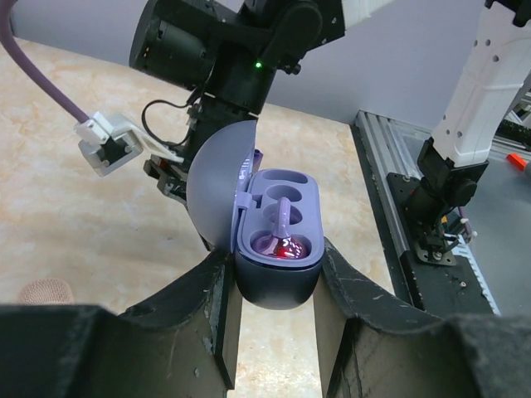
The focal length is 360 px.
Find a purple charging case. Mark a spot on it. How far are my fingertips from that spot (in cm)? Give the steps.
Where the fingertips would meet: pixel (276, 245), depth ~ 14.9 cm
Purple charging case: pixel (235, 194), depth ~ 11.5 cm
Forward = object depth - fingertip depth = 11.5 - 14.9 = -3.4 cm
Right of the fingertips ~ -1.3 cm
Down from the fingertips ~ -2.1 cm
Total distance = sqrt(forward**2 + right**2 + down**2) = sqrt((-3.4)**2 + (-1.3)**2 + (-2.1)**2) = 4.2 cm
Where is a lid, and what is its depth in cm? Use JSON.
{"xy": [222, 162], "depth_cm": 12.1}
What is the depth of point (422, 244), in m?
0.55
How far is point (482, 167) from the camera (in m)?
0.48
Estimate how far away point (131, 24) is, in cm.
68.2
